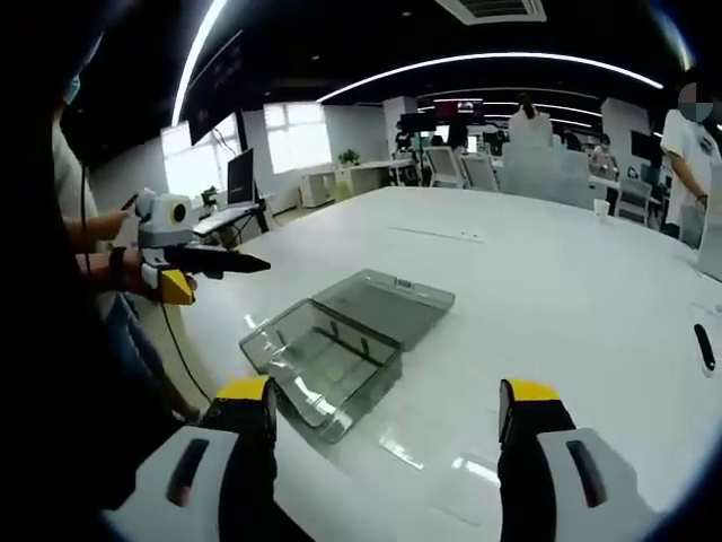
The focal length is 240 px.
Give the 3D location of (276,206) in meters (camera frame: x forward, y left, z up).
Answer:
(4.568, 2.174, 1.474)

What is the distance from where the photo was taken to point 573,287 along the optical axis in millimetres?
312

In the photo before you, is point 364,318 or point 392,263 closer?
point 364,318

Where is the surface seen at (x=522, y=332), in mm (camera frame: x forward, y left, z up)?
(261, -184, -73)

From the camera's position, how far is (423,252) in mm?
505

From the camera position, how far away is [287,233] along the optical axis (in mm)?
796

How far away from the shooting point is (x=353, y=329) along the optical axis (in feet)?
0.891

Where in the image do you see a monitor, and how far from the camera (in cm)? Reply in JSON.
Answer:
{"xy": [240, 175], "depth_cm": 84.7}

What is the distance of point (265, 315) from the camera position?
14.68 inches

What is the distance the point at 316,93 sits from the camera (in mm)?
3936

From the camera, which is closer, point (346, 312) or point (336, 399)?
point (336, 399)

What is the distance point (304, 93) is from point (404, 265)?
5.357m

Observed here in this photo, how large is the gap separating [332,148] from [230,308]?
557.9 centimetres

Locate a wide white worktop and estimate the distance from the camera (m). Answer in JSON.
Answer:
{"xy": [542, 282], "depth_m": 0.342}

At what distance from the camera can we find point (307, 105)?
4.249m

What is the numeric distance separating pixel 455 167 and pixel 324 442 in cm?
235.5

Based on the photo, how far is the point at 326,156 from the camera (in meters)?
4.969

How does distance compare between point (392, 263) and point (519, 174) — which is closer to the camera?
point (392, 263)

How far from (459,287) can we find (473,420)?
0.230m
